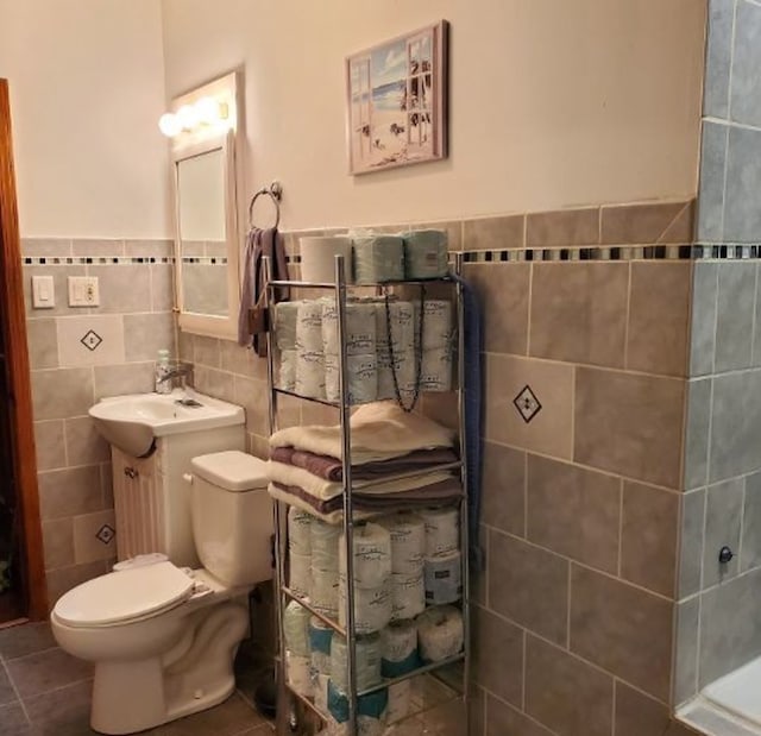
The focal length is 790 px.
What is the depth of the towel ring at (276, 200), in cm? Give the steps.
Edge pixels: (273, 181), (273, 228)
Actual size ≈ 14.9 cm
Size in the image = 228 - 181 = 47 px
Depth = focal length × actual size / size in the image = 790 × 14.9 / 47 = 250.4 cm
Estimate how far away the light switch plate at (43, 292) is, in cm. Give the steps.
Edge pixels: (43, 275), (43, 308)
Actual size ≈ 12.4 cm
Size in the image = 308 - 275 = 33 px
Depth = focal length × actual size / size in the image = 790 × 12.4 / 33 = 296.8 cm
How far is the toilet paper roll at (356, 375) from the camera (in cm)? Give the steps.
Edge pixels: (324, 378), (377, 378)
Actual size ≈ 11.2 cm
Size in the image = 377 - 324 = 53 px
Depth = focal length × actual size / size in the image = 790 × 11.2 / 53 = 166.9 cm
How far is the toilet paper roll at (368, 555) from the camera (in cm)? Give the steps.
Edge pixels: (366, 523), (366, 588)
Actual size ≈ 14.2 cm
Size in the image = 588 - 523 = 65 px
Depth = focal length × actual size / size in the image = 790 × 14.2 / 65 = 172.6 cm
